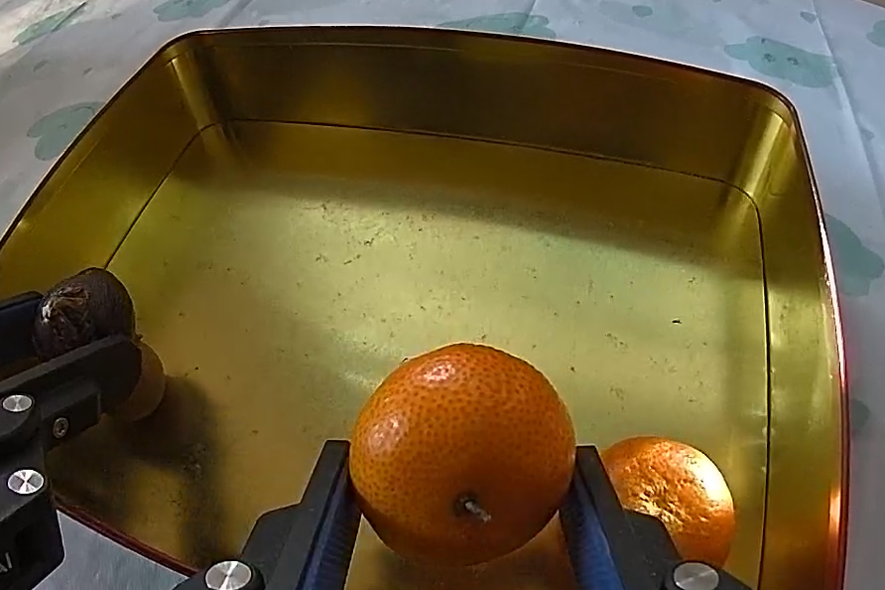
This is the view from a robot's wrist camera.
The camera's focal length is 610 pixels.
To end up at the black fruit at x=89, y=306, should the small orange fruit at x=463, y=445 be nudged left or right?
Left
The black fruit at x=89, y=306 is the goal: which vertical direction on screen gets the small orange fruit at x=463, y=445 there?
Up
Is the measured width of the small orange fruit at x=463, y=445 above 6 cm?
No
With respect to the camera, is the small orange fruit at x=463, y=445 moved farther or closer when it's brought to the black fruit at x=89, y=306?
Farther
